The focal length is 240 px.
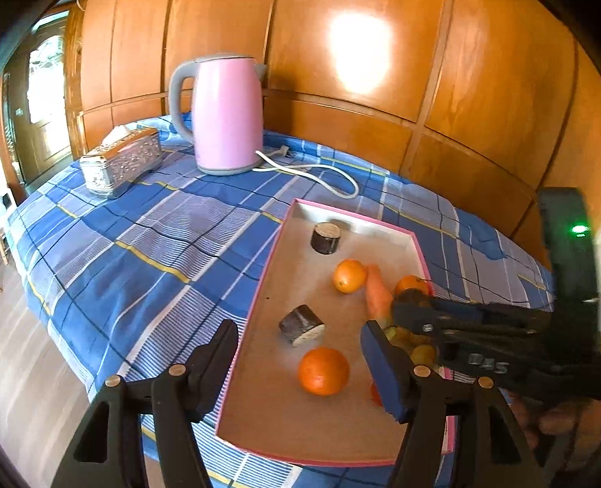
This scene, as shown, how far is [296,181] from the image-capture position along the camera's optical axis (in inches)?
17.35

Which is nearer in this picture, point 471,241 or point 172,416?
point 172,416

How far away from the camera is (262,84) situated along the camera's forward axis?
49.4 centimetres

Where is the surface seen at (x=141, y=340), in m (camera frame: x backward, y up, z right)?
(-0.165, -0.085, -0.146)

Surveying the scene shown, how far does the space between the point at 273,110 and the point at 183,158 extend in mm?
253

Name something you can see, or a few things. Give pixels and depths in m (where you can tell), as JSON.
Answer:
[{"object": "white cord", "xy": [330, 188]}, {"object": "silver tissue box", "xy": [121, 161], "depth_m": 0.340}, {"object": "carrot", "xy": [377, 297], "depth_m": 0.226}, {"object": "pink kettle", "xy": [228, 114], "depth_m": 0.364}, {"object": "pink-rimmed tray", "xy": [262, 285], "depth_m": 0.214}]

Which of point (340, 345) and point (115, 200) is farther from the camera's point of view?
point (115, 200)

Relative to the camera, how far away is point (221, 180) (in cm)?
41.4

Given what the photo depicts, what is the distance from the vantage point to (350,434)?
0.454 ft

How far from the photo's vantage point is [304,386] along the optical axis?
0.152m

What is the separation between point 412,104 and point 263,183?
1.240 ft

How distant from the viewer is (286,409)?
150mm

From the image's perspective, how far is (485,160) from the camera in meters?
0.412

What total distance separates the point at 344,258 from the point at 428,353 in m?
0.156

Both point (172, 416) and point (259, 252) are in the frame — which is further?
point (259, 252)

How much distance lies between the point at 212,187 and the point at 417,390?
1.360 feet

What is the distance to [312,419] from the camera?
0.147 meters

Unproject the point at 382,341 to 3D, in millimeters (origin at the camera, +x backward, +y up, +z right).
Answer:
(-93, -42, 36)
